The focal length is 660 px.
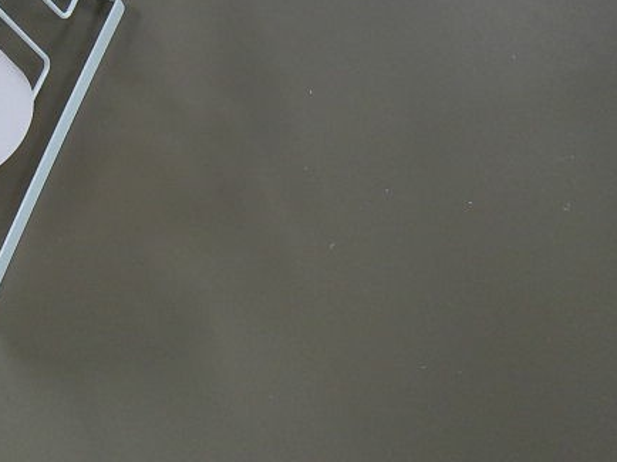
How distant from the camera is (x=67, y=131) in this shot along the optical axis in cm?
39.8

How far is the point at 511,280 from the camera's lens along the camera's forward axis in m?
0.39

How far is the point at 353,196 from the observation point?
395 mm

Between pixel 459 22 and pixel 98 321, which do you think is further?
pixel 459 22

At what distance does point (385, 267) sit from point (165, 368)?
139mm

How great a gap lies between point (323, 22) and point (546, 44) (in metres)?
0.14

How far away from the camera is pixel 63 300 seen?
0.38 m

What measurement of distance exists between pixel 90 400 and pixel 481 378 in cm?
21.9

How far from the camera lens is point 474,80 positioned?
0.41 metres

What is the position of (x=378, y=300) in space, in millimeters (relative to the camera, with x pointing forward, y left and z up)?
(384, -40, -40)

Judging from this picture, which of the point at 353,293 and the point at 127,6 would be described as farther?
the point at 127,6

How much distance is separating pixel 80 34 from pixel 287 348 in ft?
0.77

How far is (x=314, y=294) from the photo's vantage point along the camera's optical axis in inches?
15.12

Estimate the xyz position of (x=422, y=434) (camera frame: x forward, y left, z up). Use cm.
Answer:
(37.2, -6.2, -11.1)

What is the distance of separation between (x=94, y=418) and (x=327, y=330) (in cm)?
14.1

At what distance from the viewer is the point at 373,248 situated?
390mm

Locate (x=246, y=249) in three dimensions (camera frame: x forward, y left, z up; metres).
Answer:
(0.388, 0.036, -0.011)

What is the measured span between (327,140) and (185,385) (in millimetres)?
166

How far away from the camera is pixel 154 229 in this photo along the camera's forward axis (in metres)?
0.39

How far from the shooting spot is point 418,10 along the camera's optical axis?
417 millimetres
